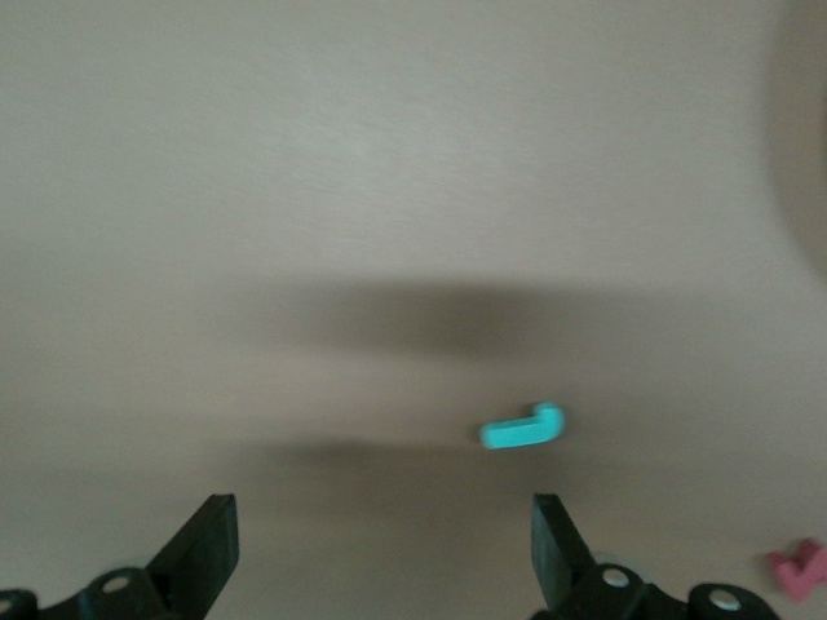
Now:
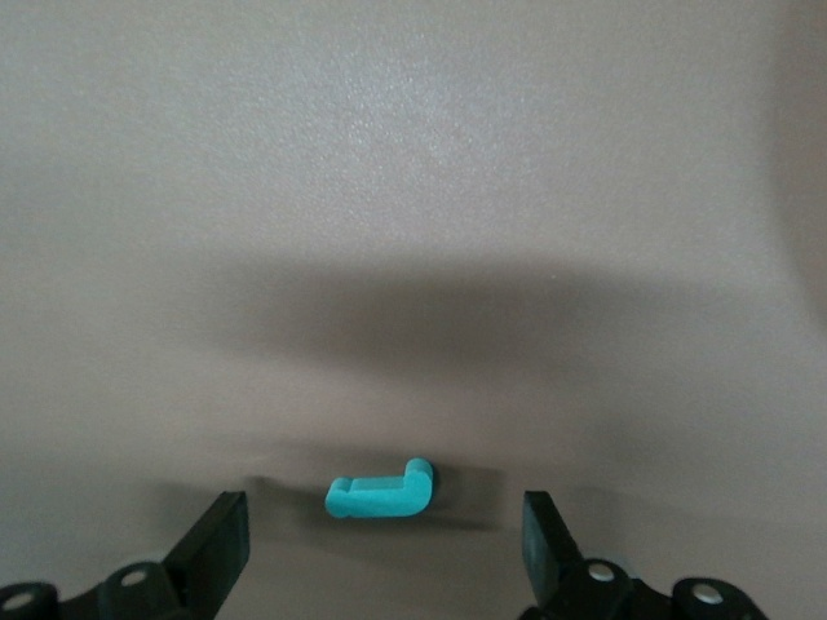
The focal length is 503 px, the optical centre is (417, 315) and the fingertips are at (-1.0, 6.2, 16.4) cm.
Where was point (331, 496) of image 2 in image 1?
[488, 434]
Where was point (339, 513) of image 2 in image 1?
[495, 445]
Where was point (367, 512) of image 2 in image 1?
[516, 442]
